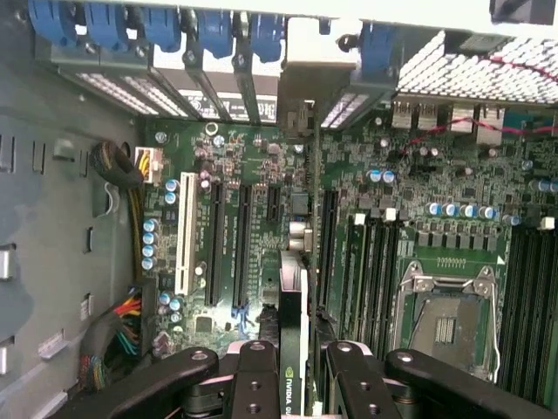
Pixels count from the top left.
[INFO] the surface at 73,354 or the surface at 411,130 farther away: The surface at 411,130.
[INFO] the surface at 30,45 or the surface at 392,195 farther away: The surface at 392,195.
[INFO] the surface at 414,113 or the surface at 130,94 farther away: The surface at 414,113.
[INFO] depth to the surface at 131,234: 25 cm.
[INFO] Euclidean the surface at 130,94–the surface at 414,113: 18 cm.
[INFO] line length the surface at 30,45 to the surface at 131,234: 14 cm.
